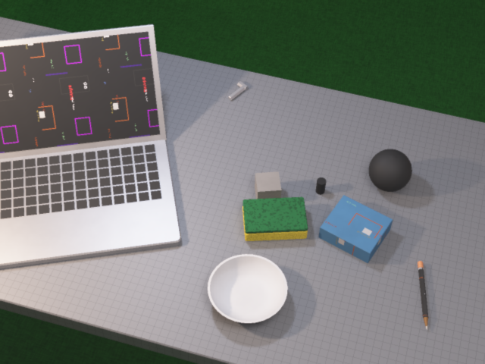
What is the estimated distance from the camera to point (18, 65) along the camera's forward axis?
1343mm

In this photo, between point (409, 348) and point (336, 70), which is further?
point (336, 70)

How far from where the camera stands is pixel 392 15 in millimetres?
2638

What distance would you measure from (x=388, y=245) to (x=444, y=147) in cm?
22.4

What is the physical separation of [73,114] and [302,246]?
1.373 ft

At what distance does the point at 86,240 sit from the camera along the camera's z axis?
129.3 centimetres

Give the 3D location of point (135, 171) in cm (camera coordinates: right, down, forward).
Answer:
(-16.9, -1.7, 137.6)

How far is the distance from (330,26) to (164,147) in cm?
132.4

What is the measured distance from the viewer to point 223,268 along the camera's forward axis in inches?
49.45

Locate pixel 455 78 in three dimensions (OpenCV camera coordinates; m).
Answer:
(0.603, -0.294, 2.477)

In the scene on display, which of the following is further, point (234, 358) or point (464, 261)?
point (464, 261)

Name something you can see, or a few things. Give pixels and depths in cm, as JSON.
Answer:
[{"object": "pencil", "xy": [423, 293], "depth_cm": 125.1}, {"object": "ball", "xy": [390, 170], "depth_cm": 132.3}]

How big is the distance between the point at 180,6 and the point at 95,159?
1.357m

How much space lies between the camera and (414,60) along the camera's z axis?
252.0 cm

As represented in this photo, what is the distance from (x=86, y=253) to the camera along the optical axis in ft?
4.202

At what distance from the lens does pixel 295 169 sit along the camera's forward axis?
1398 mm

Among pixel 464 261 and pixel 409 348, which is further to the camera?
pixel 464 261

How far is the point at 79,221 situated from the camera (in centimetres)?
131.5
